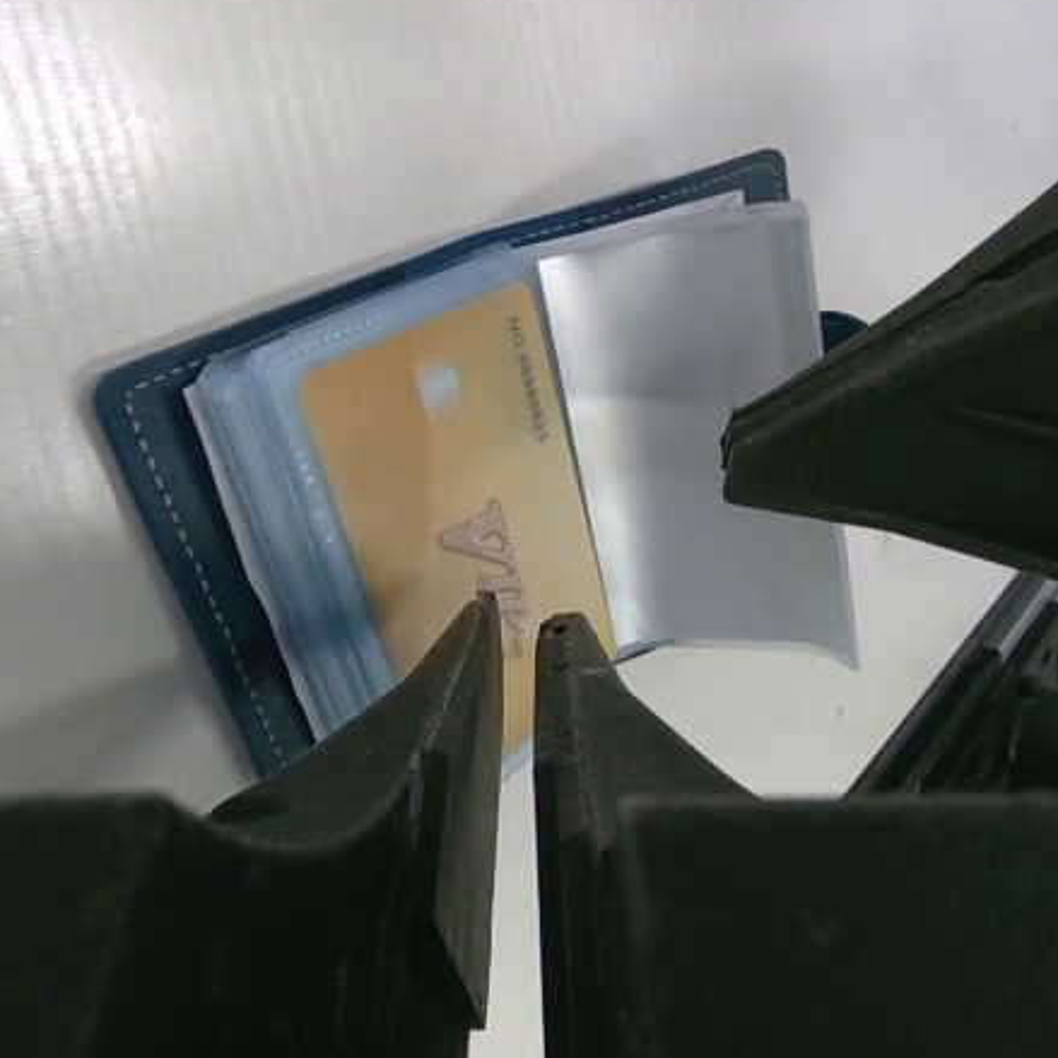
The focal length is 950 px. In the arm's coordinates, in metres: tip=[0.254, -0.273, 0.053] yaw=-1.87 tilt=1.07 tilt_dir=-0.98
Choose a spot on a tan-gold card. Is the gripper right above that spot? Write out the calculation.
Tan-gold card: pixel (439, 425)
Where the gripper would land: (372, 600)
Offset right in the image ≈ 0.004 m
Offset up in the image ≈ 0.032 m
Image right, in the arm's axes = (cos(yaw), sin(yaw)) = (cos(-1.87), sin(-1.87)) = (-0.295, -0.956)
Image up, in the arm's axes = (-sin(yaw), cos(yaw)) = (0.956, -0.295)
Move = offset right × image right + offset up × image up = 0.004 × (-0.295, -0.956) + 0.032 × (0.956, -0.295) = (0.029, -0.013) m
Target = tip + move = (0.254, -0.273) + (0.029, -0.013) = (0.283, -0.286) m
Length of the move = √(0.029² + (-0.013)²) = 0.032 m
Lined up (within 0.02 m)? 0.032 ≥ 0.02, so no
